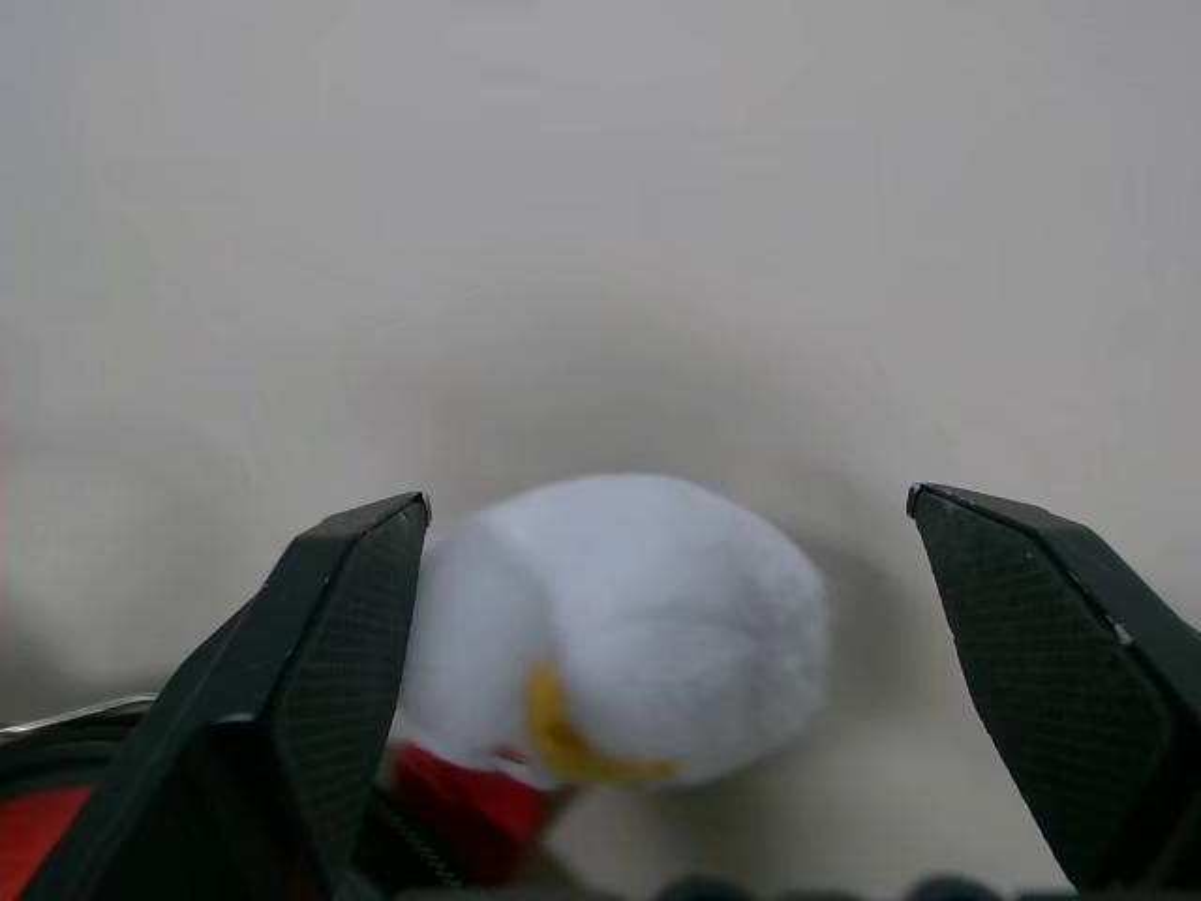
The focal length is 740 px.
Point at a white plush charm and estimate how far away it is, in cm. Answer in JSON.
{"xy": [627, 620], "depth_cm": 9.9}
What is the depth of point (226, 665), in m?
0.062
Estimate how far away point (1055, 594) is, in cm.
7.1
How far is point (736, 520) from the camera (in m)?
0.111
